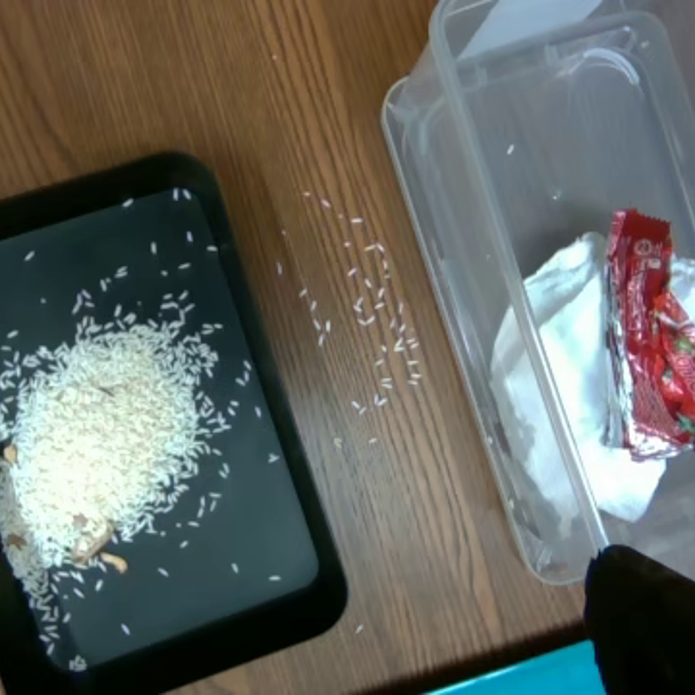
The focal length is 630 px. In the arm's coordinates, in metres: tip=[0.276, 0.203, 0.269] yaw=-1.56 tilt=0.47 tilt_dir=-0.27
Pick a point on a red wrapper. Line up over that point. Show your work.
Red wrapper: at (667, 338)
Spot straight below the gripper: (226, 404)
Gap right in the image ≈ 0.231 m
Gap up in the image ≈ 0.040 m
Image right, in the arm's axes = (cos(yaw), sin(yaw)) = (cos(-1.56), sin(-1.56)) = (0.011, -1.000)
Image up, in the arm's axes = (-sin(yaw), cos(yaw)) = (1.000, 0.011)
Move = gap right × image right + gap up × image up = 0.231 × (0.011, -1.000) + 0.040 × (1.000, 0.011) = (0.043, -0.231) m
Goal = tip + move = (0.276, 0.203) + (0.043, -0.231) = (0.319, -0.028) m
Distance to move = √(0.043² + (-0.231)²) = 0.235 m
Lined up to begin with (within 0.02 m)? 0.235 ≥ 0.02, so no
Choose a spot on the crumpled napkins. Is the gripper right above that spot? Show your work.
Crumpled napkins: at (576, 348)
Spot straight below the gripper: (226, 404)
Gap right in the image ≈ 0.192 m
Gap up in the image ≈ 0.034 m
Image right, in the arm's axes = (cos(yaw), sin(yaw)) = (cos(-1.56), sin(-1.56)) = (0.011, -1.000)
Image up, in the arm's axes = (-sin(yaw), cos(yaw)) = (1.000, 0.011)
Move = gap right × image right + gap up × image up = 0.192 × (0.011, -1.000) + 0.034 × (1.000, 0.011) = (0.036, -0.192) m
Goal = tip + move = (0.276, 0.203) + (0.036, -0.192) = (0.312, 0.011) m
Distance to move = √(0.036² + (-0.192)²) = 0.195 m
Lined up (within 0.02 m)? 0.195 ≥ 0.02, so no
